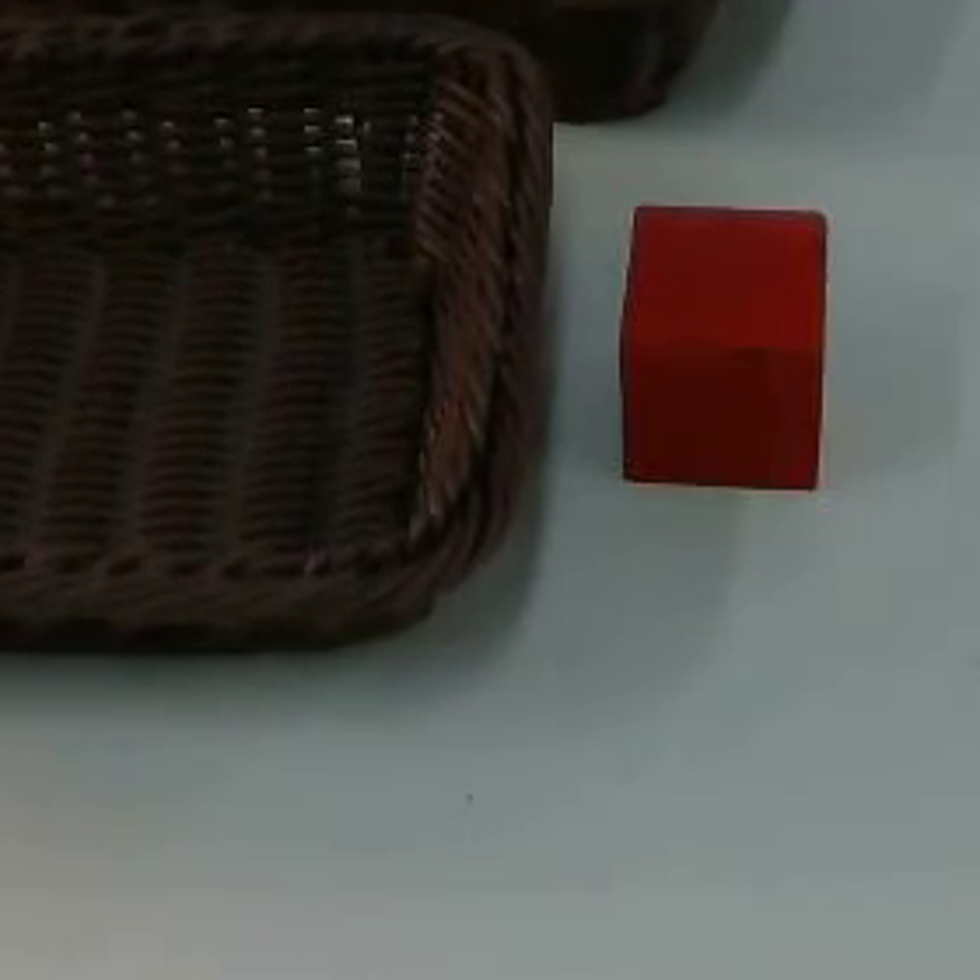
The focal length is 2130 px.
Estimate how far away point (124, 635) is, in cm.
47.9
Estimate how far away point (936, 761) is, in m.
0.470
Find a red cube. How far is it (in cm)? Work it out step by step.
Position in the image: (722, 344)
Edge pixels: (722, 208), (722, 484)
Size in pixels = 484 - 208 = 276 px
Real size ≈ 6.6 cm
Depth = focal length · real size / size in pixels = 2130 · 6.6 / 276 = 50.9 cm
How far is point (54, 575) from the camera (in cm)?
43.5
